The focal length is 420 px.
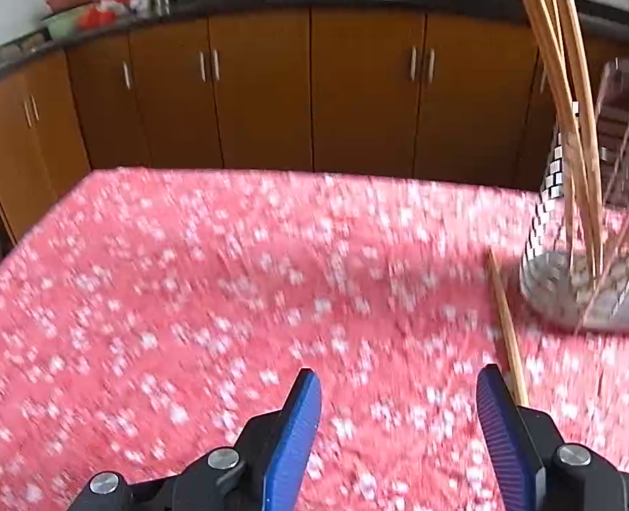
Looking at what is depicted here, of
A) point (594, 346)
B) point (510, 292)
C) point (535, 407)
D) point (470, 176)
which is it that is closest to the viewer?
point (535, 407)

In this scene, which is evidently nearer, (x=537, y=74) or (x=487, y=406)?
(x=487, y=406)

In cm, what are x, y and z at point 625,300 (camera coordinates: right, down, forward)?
(22.7, 3.2, 24.4)

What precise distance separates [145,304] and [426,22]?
1.25 meters

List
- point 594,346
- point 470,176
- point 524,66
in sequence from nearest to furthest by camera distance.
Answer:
point 594,346, point 524,66, point 470,176

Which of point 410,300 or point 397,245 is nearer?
point 410,300

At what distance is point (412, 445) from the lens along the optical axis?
7.64 inches

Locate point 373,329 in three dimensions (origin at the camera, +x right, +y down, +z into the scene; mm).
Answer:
(37, 47, 260)

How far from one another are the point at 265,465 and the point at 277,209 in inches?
12.45

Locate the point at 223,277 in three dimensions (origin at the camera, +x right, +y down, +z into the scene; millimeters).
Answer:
(-69, 16, 311)

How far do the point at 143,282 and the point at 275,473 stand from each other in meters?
0.27

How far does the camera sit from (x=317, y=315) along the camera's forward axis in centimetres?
27.4

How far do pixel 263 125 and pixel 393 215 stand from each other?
1.27 m

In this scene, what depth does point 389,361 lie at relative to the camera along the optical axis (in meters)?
0.24

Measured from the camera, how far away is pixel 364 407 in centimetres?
21.6

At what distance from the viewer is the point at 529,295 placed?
0.26 meters

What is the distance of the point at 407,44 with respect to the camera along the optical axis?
1.21 meters

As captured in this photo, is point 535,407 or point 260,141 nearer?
point 535,407

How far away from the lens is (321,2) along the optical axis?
1192 mm

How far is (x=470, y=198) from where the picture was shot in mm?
378

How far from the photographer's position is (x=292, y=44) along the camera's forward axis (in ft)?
4.28

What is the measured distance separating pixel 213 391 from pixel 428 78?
1303mm

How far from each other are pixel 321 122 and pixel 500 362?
135.5 centimetres
